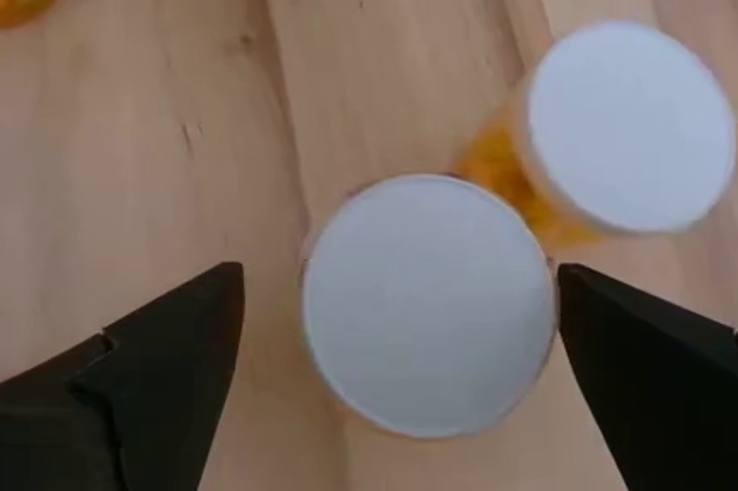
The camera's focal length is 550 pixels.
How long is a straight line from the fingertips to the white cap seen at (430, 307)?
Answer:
1.5 centimeters.
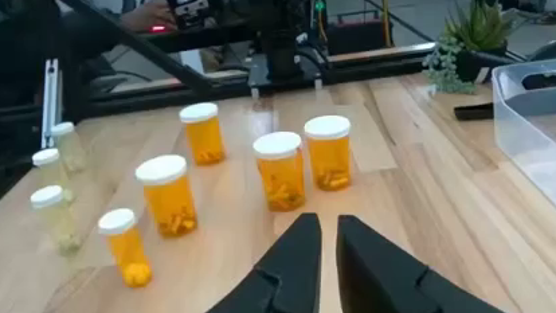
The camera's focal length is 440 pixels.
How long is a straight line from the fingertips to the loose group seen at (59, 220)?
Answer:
36.1 centimeters.
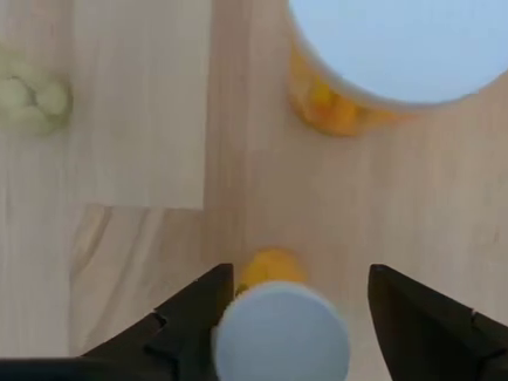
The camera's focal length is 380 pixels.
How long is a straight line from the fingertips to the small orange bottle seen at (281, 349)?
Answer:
3.9 centimeters.
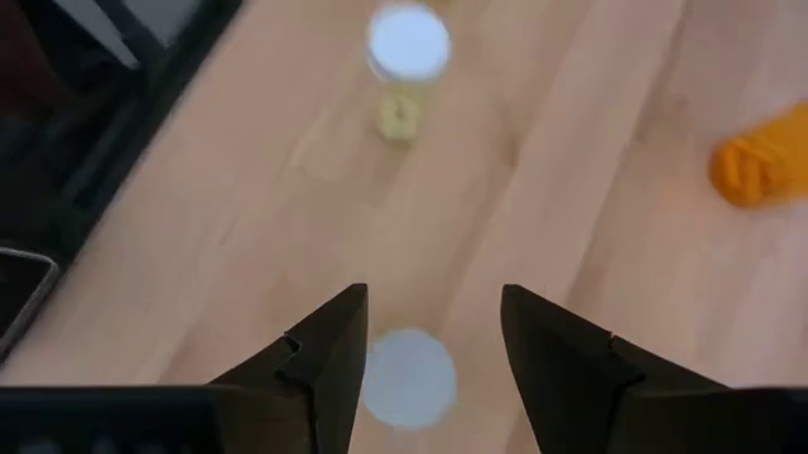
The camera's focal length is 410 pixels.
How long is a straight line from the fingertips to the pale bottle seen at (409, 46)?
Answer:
8.1 centimeters.
